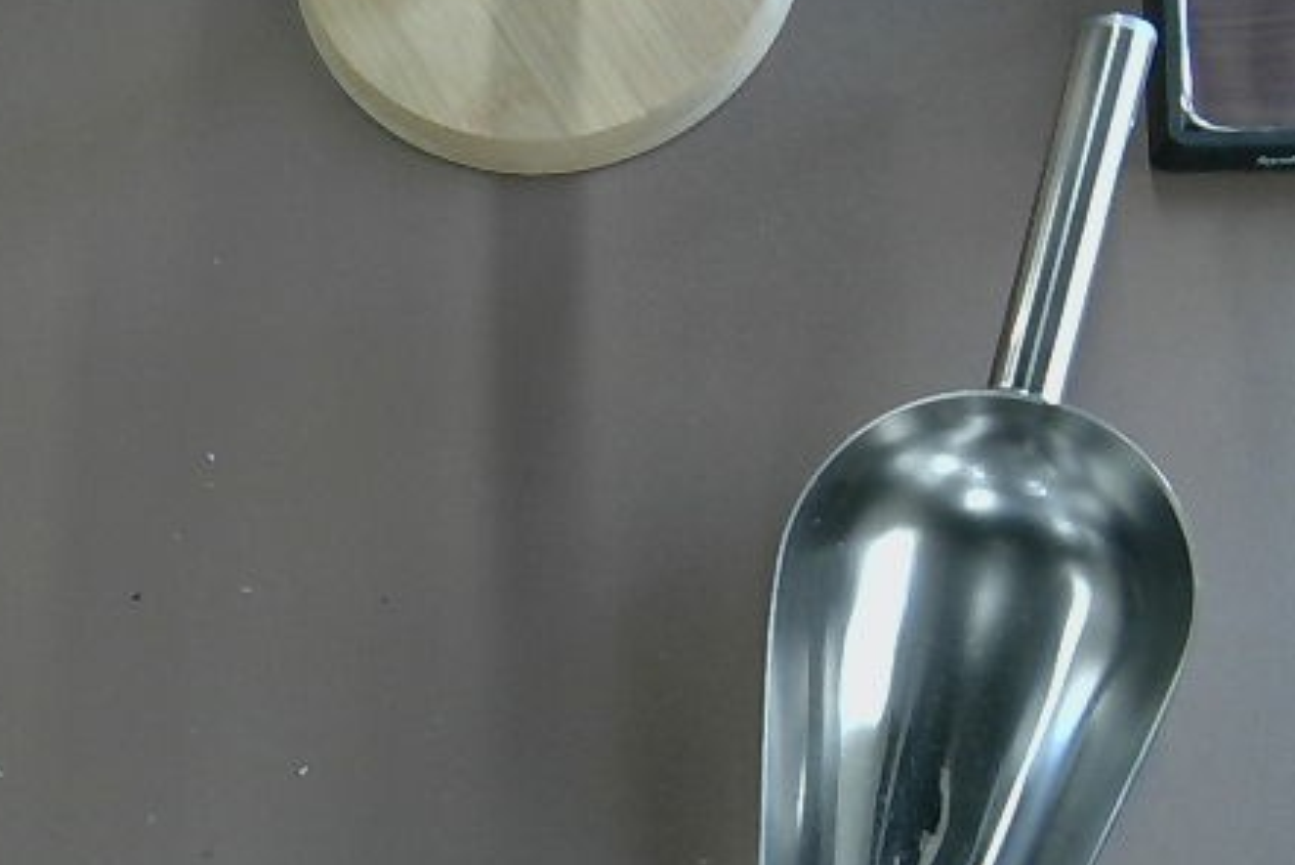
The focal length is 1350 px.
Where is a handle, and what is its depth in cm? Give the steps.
Pixel: (1111, 60)
Opposite edges: (1025, 390), (1122, 15)
Size in pixels = √((1122 − 1025)² + (390 − 15)²) = 387 px
Real size ≈ 9.1 cm
Depth = focal length × real size ÷ size in pixels = 1350 × 9.1 ÷ 387 = 31.7 cm
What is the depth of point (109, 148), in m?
0.400
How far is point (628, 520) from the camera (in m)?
0.370
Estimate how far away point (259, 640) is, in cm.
37.1
